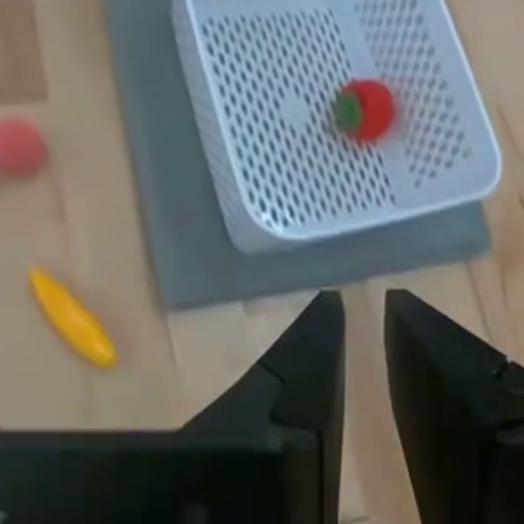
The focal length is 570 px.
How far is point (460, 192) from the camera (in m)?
0.328
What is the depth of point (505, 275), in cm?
39.5
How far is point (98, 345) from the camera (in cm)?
28.8
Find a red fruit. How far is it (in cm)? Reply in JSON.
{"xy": [16, 152], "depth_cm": 29.3}
